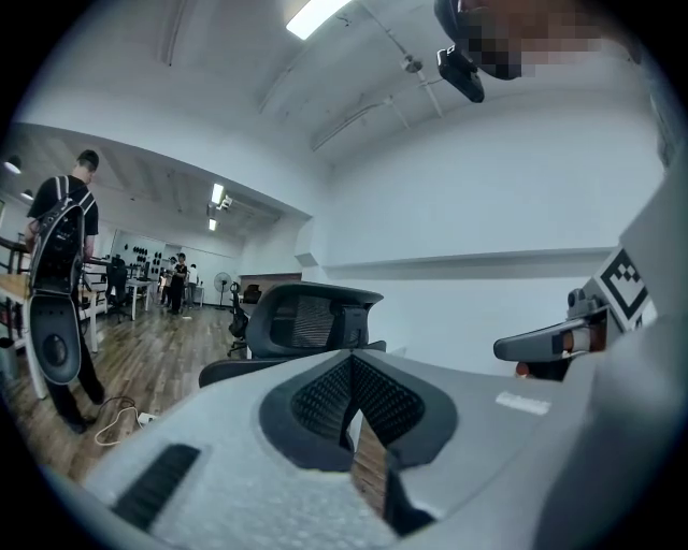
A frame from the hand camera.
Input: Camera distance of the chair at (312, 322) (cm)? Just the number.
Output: 31.8
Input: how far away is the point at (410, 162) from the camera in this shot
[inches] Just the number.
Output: 54.1
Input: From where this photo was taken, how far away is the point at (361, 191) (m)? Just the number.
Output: 1.771
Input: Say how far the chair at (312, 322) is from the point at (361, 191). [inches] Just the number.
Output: 71.1
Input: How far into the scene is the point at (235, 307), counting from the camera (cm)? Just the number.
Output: 228.1
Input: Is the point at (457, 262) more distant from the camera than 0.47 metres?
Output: yes
